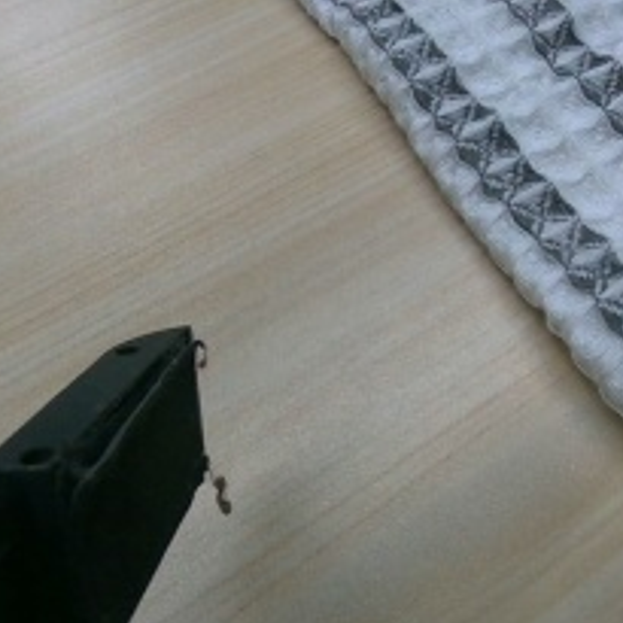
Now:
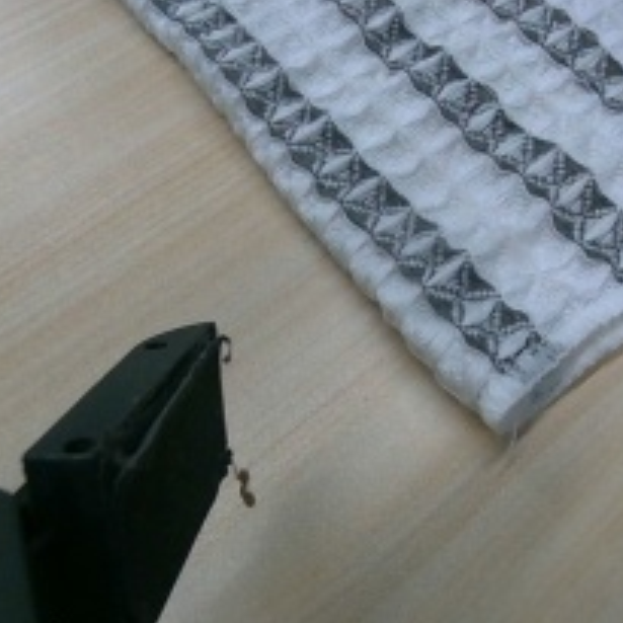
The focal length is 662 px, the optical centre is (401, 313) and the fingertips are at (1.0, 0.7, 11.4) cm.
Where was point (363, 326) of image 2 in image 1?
[519, 332]
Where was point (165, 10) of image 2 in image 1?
out of view
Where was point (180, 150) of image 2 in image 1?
[335, 135]
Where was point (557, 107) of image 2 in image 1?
out of view
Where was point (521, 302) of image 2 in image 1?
out of view
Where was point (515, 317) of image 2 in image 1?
out of view
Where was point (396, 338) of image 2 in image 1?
[558, 349]
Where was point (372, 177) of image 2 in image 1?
[538, 182]
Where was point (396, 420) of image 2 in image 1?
[552, 434]
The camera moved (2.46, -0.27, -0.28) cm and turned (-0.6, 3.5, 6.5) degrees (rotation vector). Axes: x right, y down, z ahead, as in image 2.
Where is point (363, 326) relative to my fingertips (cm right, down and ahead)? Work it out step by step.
Same point in image 1: (519, 332)
Lens distortion: small
Corrected for the turn = (519, 332) rotated by (0.6, -3.5, -6.5) degrees = (479, 314)
Shift in x = 479 - 363 = 116 px
Pixels from centre = 479 - 401 = 78 px
Depth = (focal length * move right - pixels from centre * move ahead) / shift = (662 * 2.46 - 78 * (-0.28)) / 116 = (1628.52 - (-21.84)) / 116 = 1650.36 / 116 = 14.2 cm
Right of the camera = (x - centre x) * depth / focal length = (363 - 401) * 14.2 / 662 = -0.8 cm
Down from the camera = (y - centre y) * depth / focal length = (326 - 313) * 14.2 / 662 = 0.3 cm
Offset = (right, down, depth) - fingertips = (-0.8, 0.3, 14.2) - (1.0, 0.7, 11.4) = (-1.8, -0.4, 2.8) cm
Would closing now pinch that exact spot? no
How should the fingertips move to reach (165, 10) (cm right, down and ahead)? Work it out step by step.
Same point in image 1: out of view, so can't triangulate
Estimated depth: about 18.1 cm
Right of the camera = (x - centre x) * depth / focal length = (165 - 401) * 18.1 / 662 = -6.5 cm
Down from the camera = (y - centre y) * depth / focal length = (10 - 313) * 18.1 / 662 = -8.3 cm
Offset = (right, down, depth) - fingertips = (-6.5, -8.3, 18.1) - (1.0, 0.7, 11.4) = (-7.5, -9.0, 6.7) cm
Would closing now pinch that exact spot? no
